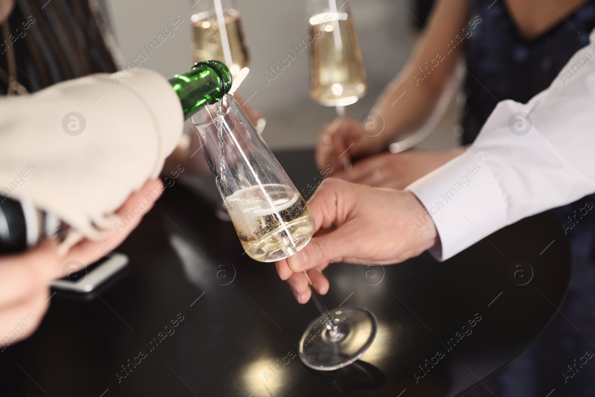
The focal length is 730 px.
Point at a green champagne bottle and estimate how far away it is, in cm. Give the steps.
Location: (202, 86)
Edge pixels: (180, 99), (228, 69)
Size in pixels = sqrt((228 - 180)^2 + (99 - 69)^2) = 57 px
Physical size: about 4.2 cm
Distance from the camera = focal length * physical size / size in pixels = 730 * 4.2 / 57 = 53.8 cm
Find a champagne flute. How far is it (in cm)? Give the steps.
Location: (273, 225)
Edge pixels: (209, 106), (350, 363)
Size in pixels = sqrt((350 - 209)^2 + (363 - 106)^2) = 293 px
Physical size: about 21.8 cm
Distance from the camera = focal length * physical size / size in pixels = 730 * 21.8 / 293 = 54.3 cm
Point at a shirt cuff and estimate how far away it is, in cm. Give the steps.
Location: (462, 203)
Edge pixels: (457, 253), (468, 149)
Size in pixels = sqrt((468 - 457)^2 + (253 - 149)^2) = 105 px
Physical size: about 8.9 cm
Distance from the camera = focal length * physical size / size in pixels = 730 * 8.9 / 105 = 61.9 cm
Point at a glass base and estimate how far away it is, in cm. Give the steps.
Location: (338, 338)
Edge pixels: (302, 360), (375, 316)
Size in pixels = sqrt((375 - 302)^2 + (360 - 316)^2) = 85 px
Physical size: about 6.9 cm
Distance from the camera = focal length * physical size / size in pixels = 730 * 6.9 / 85 = 59.3 cm
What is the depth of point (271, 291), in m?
0.641
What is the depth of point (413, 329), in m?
0.571
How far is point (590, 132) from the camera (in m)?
0.610
